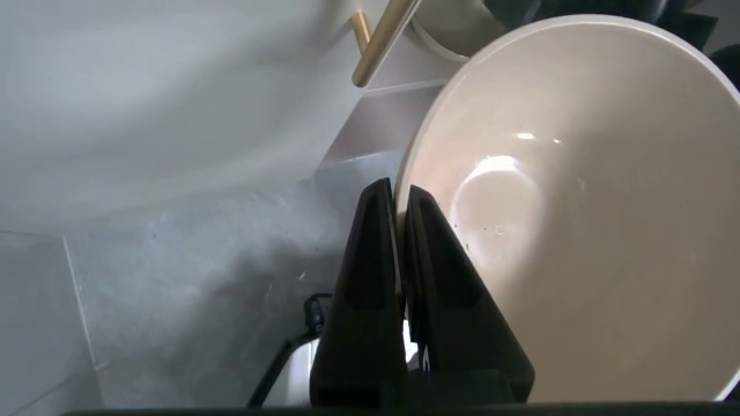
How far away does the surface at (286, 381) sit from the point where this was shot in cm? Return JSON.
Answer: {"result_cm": 50.3}
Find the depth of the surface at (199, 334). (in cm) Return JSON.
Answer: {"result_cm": 68.9}
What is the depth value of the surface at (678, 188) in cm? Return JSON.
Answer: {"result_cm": 16.7}
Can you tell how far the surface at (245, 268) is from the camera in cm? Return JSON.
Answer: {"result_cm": 72.1}
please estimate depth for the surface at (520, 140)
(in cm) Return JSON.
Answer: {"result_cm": 17.9}
